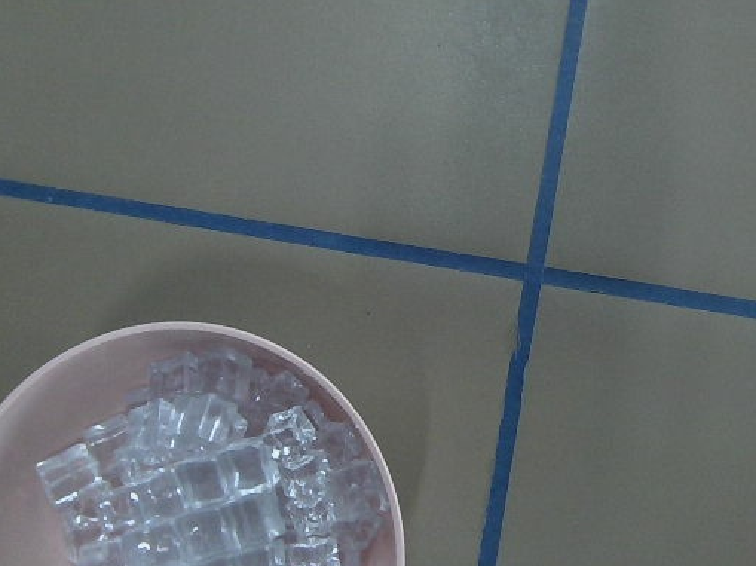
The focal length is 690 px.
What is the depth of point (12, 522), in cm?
32.9
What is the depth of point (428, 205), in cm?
40.0
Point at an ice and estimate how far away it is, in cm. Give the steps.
Pixel: (70, 471)
Edge pixels: (58, 453), (78, 492)
Apparent span = √((78 − 58)² + (492 − 453)²) = 44 px
Physical span ≈ 2.2 cm
Distance from the camera = focal length × physical span ÷ apparent span = 690 × 2.2 ÷ 44 = 34.5 cm
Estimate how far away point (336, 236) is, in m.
0.401
